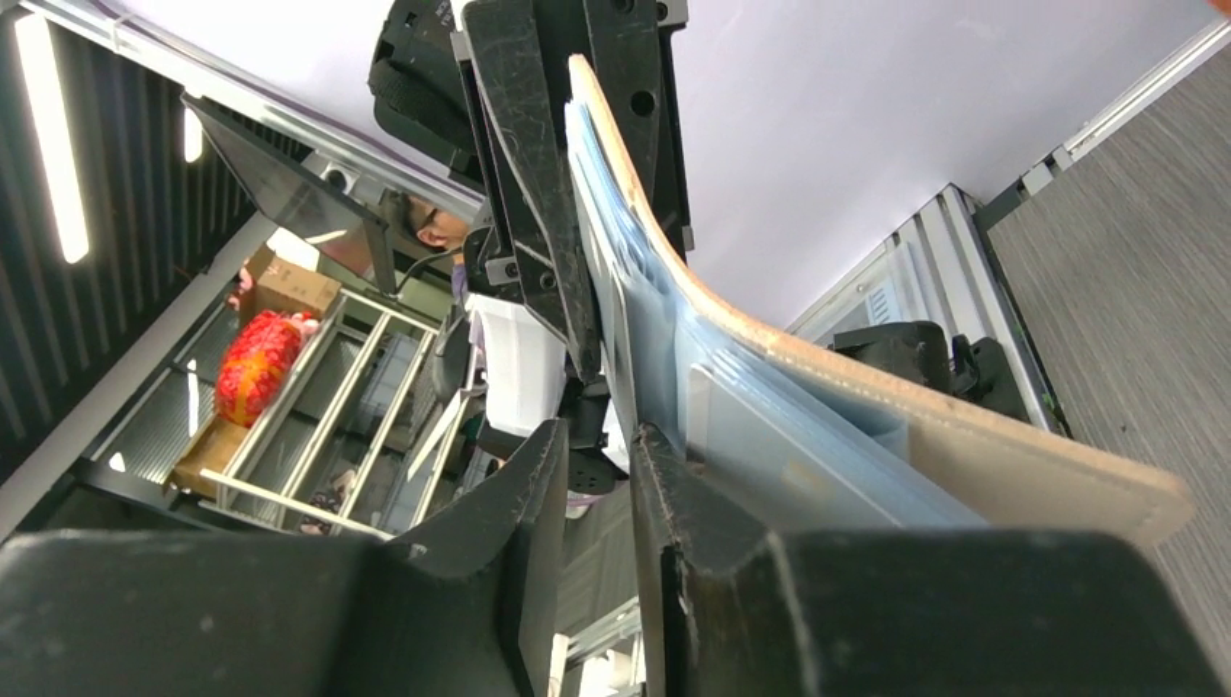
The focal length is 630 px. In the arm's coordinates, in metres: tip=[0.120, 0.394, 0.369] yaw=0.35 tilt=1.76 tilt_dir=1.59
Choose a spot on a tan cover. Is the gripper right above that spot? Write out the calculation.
Tan cover: at (1037, 479)
Going straight down, the gripper lands: below the image
Error right in the image ≈ 0.059 m
Error up in the image ≈ -0.058 m (measured parallel to the ground, though from here the point appears above the landing spot)
Image right, in the arm's axes = (cos(yaw), sin(yaw)) = (cos(0.35), sin(0.35)) = (0.939, 0.343)
Image up, in the arm's axes = (-sin(yaw), cos(yaw)) = (-0.343, 0.939)
Move = error right × image right + error up × image up = 0.059 × (0.939, 0.343) + (-0.058) × (-0.343, 0.939) = (0.075, -0.034) m
New position = tip + move = (0.120, 0.394) + (0.075, -0.034) = (0.195, 0.360) m
Length of the move = √(0.075² + (-0.034)²) = 0.082 m
Lined up (within 0.02 m)? 0.082 ≥ 0.02, so no
